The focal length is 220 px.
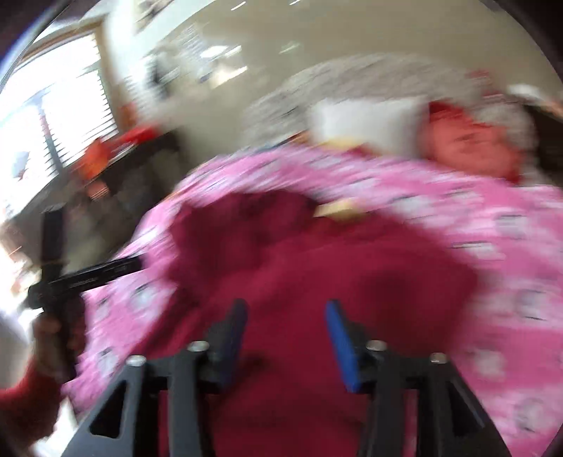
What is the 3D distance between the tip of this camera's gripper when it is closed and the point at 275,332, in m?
0.081

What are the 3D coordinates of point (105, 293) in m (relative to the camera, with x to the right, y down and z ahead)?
(-0.351, 0.086, 0.316)

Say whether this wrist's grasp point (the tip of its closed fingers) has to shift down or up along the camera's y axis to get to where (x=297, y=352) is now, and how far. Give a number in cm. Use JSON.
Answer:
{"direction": "down", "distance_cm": 5.5}

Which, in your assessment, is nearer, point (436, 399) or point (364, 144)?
point (436, 399)

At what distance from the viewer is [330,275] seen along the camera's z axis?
0.209m

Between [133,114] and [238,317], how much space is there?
8.371 feet

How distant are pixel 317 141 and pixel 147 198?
219.0 cm

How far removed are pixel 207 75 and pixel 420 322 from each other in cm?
167.3

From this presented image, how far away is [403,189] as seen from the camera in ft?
0.968

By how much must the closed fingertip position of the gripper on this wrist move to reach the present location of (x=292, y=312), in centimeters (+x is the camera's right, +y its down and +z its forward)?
(0.8, 2.4, 7.5)

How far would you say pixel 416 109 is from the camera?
52.4 centimetres

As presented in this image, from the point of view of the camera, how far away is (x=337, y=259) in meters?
0.216

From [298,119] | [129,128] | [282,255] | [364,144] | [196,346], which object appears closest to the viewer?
[196,346]

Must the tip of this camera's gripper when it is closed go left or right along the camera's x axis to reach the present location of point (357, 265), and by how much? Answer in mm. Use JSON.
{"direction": "right", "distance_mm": 71}

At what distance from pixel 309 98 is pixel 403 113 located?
15.39 inches

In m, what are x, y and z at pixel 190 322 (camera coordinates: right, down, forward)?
(-0.117, 0.091, 0.245)

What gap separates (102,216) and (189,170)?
1070 mm

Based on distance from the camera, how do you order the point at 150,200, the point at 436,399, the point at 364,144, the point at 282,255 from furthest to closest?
the point at 150,200 → the point at 364,144 → the point at 282,255 → the point at 436,399

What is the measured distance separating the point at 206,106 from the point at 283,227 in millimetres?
1494

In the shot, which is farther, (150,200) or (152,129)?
(150,200)

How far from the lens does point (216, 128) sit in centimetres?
133.6

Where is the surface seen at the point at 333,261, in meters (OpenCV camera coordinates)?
(0.051, 0.012, 0.217)

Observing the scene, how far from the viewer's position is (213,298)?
9.72 inches

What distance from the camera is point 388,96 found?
584 mm

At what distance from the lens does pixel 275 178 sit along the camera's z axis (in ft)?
1.311

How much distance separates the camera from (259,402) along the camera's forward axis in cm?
15.4

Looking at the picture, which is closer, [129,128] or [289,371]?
[289,371]
